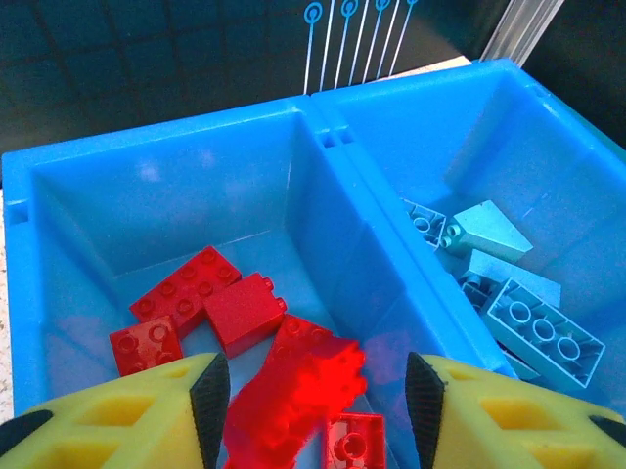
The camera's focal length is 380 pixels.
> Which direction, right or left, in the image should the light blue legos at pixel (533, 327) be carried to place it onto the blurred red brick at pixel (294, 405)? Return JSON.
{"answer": "left"}
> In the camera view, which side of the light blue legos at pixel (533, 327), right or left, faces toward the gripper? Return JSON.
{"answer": "left"}
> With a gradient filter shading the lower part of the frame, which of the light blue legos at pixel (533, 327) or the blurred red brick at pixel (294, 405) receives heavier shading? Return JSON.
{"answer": "the blurred red brick"}
